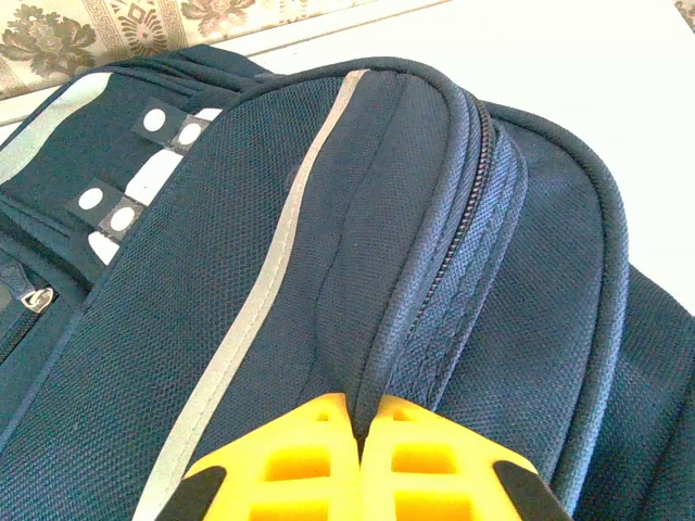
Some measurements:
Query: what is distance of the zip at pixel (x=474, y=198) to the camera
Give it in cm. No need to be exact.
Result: 10 centimeters
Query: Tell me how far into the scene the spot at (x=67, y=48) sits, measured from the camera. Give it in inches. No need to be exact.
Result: 14 inches
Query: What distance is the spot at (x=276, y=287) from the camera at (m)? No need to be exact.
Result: 0.13 meters
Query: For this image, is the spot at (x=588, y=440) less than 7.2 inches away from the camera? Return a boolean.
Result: True
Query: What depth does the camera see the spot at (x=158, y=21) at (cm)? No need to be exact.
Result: 36 centimeters
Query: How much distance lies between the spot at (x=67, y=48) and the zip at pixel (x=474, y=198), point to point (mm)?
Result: 391 millimeters
